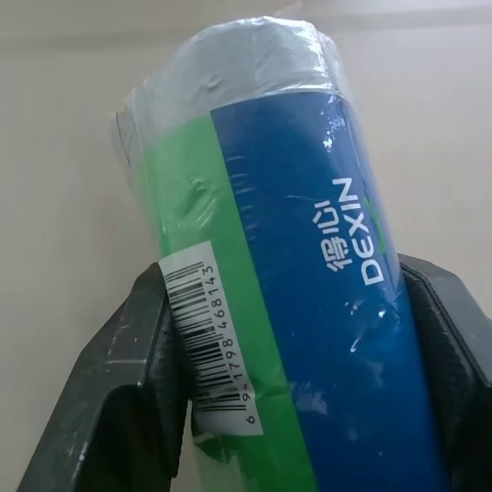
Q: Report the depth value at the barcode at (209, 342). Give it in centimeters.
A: 6.9 cm
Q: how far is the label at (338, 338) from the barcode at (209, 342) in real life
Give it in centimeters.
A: 2.2 cm
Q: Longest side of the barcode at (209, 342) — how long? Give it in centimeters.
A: 3.3 cm
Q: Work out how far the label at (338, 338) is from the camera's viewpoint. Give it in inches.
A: 2.5 in
